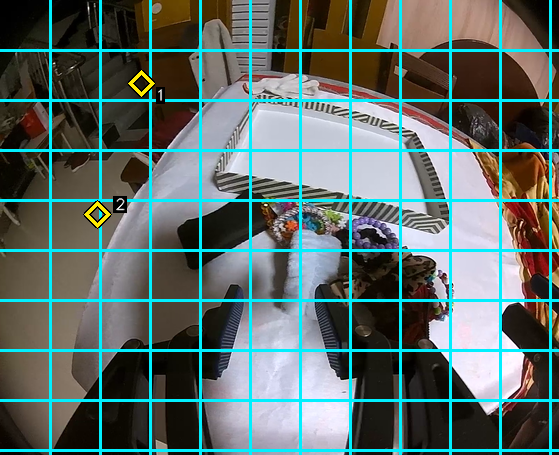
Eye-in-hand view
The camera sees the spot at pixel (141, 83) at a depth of 161.2 cm.
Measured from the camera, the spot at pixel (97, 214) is 108.7 cm away.
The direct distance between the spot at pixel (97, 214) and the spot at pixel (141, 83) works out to 171.3 cm.
